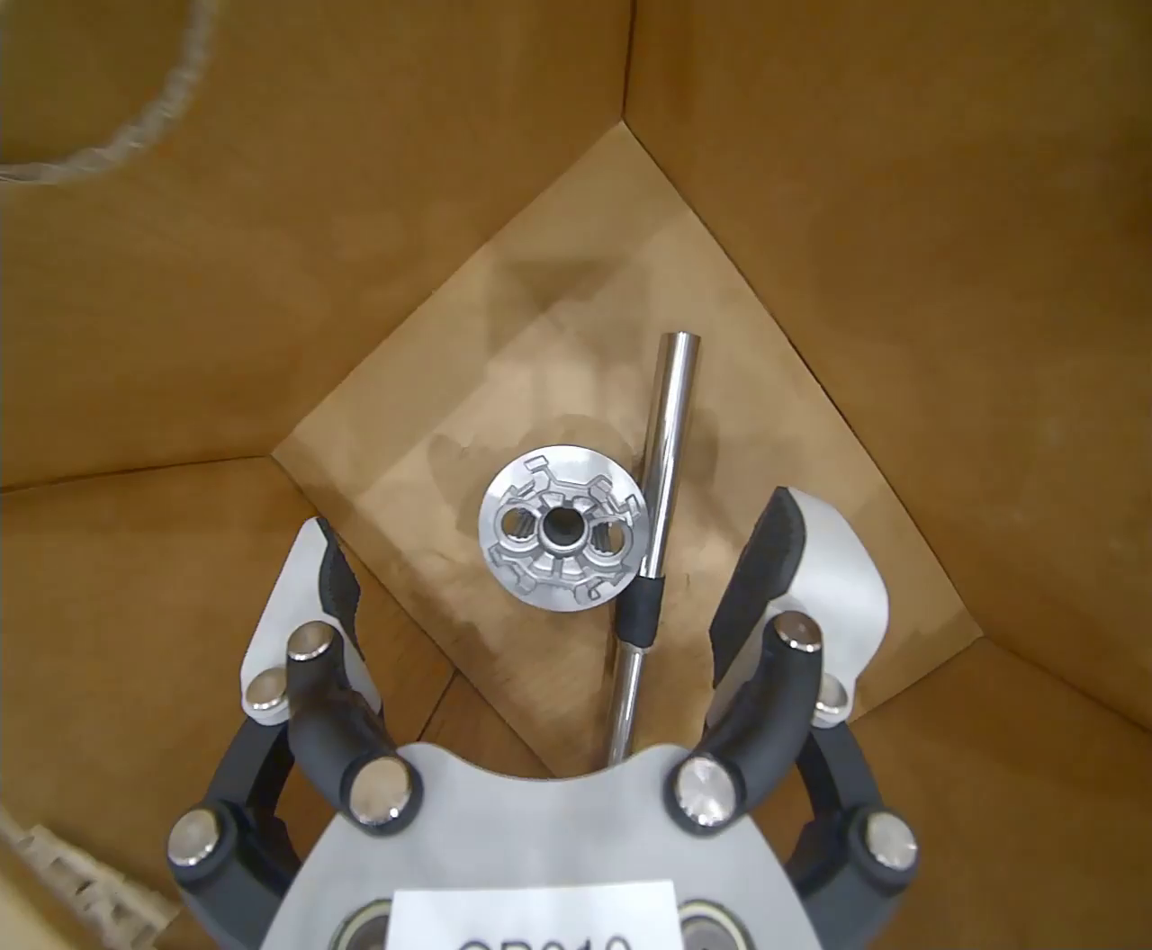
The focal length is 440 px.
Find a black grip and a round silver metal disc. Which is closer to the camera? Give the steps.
Black grip: pixel (637, 604), depth ~ 19.3 cm
Round silver metal disc: pixel (562, 513), depth ~ 16.4 cm
Compare the depths: 16.4 < 19.3
Closer to the camera: round silver metal disc
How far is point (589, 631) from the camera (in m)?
0.212
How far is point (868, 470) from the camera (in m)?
0.190
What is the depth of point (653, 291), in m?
0.183
